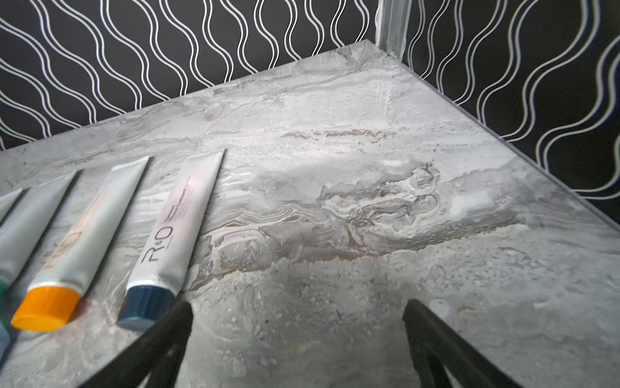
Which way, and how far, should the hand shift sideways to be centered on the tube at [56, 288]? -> 18.4 cm to the left.
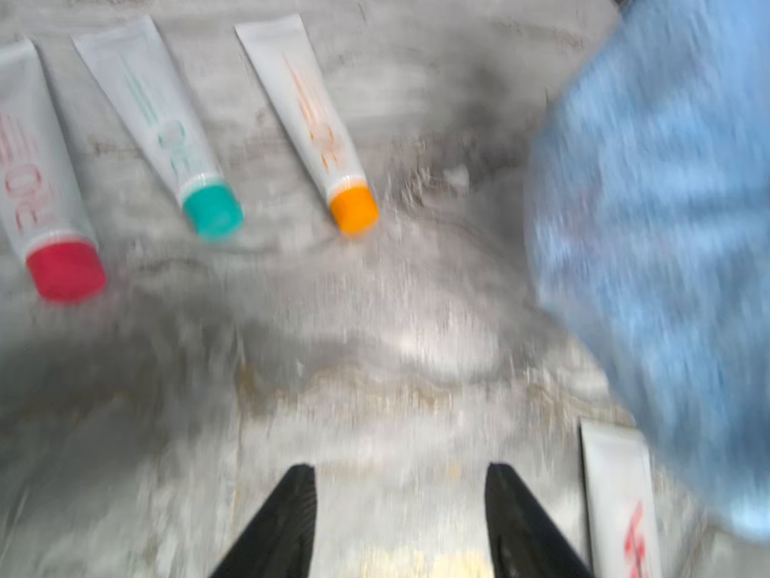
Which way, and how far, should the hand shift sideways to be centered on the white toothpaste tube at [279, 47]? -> 9.6 cm to the left.
